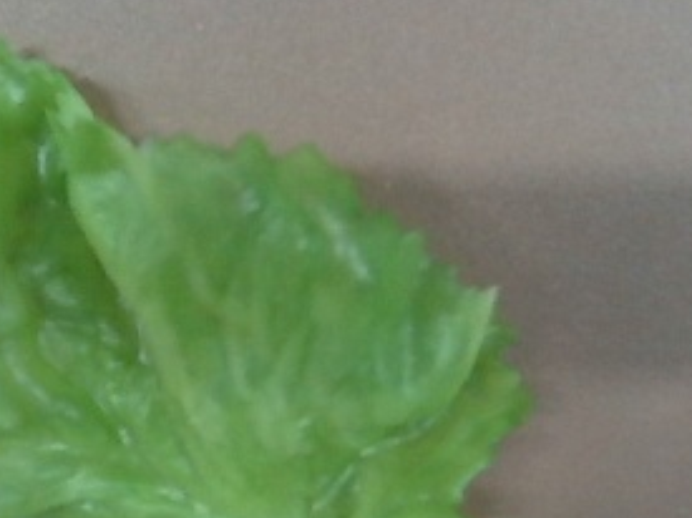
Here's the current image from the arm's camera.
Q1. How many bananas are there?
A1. There are no bananas in view.

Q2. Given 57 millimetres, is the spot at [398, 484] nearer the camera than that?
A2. No

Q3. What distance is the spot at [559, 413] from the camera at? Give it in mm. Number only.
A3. 153

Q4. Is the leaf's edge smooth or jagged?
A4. Jagged

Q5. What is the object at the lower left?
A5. A green lettuce-like leaf

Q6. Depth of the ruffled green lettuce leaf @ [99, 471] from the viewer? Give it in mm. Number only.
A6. 135

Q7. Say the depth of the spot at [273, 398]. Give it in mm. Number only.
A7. 134

